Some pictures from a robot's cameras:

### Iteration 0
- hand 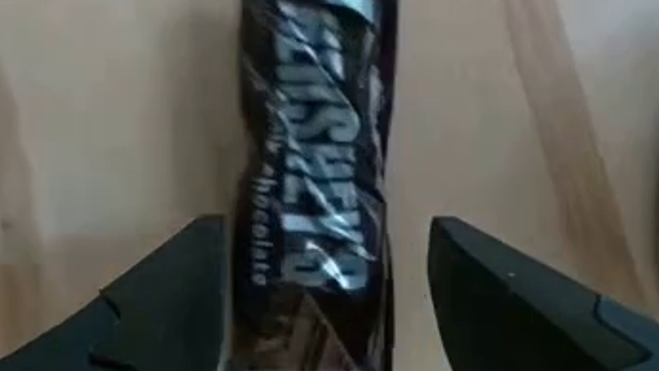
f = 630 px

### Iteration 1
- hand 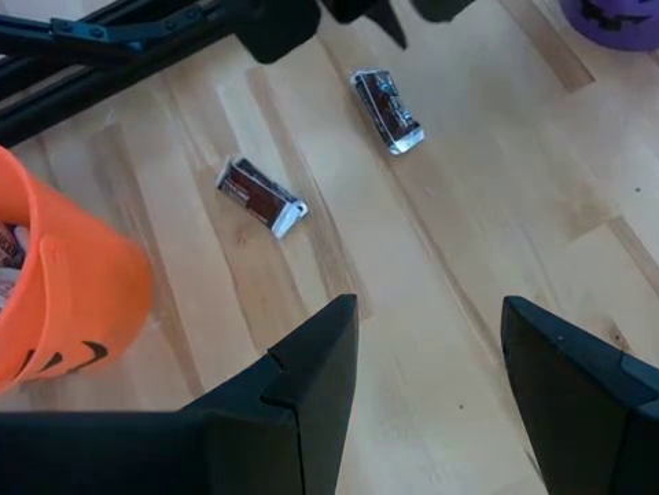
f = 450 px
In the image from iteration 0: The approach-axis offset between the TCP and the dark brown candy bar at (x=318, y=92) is 0.2 in.
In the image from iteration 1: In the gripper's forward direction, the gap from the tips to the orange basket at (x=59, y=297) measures 4.4 in.
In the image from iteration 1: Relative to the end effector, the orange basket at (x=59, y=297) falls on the left.
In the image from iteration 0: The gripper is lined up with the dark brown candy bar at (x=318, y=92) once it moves 0.2 in left and 1.1 in up.
